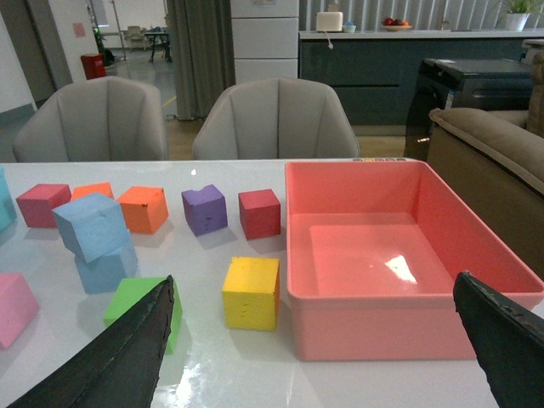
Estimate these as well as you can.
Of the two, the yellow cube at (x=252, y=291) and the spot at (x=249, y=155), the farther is the spot at (x=249, y=155).
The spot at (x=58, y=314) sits 44 centimeters from the camera.
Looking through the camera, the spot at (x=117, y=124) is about 106 centimeters away.
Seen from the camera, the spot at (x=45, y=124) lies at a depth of 104 centimeters.
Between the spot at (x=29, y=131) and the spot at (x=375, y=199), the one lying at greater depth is the spot at (x=29, y=131).
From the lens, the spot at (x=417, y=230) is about 58 centimeters away.
